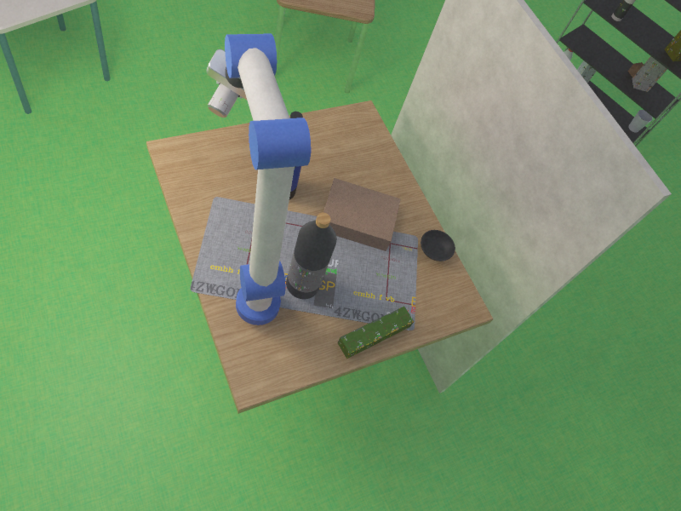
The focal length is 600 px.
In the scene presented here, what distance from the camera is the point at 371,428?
2.218 metres

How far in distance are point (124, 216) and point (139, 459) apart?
3.193ft

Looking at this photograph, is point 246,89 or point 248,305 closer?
point 246,89

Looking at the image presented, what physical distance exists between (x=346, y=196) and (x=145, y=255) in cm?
109.7

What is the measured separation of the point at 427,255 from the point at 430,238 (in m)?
0.075

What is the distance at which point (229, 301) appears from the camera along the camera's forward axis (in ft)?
4.855

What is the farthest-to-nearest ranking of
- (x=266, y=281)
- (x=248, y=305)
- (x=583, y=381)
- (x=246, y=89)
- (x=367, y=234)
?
(x=583, y=381), (x=367, y=234), (x=248, y=305), (x=266, y=281), (x=246, y=89)

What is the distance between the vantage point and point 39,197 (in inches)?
95.15

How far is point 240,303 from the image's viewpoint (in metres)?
1.444

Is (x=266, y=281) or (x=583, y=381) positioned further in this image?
(x=583, y=381)

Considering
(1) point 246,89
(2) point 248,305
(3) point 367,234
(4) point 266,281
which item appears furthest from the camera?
(3) point 367,234

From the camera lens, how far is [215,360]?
2.228 m

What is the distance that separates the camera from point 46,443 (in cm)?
197.9

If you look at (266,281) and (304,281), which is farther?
(304,281)

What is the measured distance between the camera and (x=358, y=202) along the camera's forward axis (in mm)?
1639

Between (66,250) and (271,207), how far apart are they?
60.48 inches

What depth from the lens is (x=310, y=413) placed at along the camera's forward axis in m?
2.201

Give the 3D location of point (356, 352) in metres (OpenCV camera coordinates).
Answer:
(0.038, 0.235, 1.454)

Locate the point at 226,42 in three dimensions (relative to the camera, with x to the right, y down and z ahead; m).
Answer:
(-0.225, -0.422, 1.183)

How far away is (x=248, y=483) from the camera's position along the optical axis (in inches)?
80.36

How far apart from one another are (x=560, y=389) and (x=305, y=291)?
1459 millimetres

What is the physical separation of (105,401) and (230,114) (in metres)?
1.421

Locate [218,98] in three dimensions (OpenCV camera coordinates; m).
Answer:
(-0.298, -0.383, 1.458)
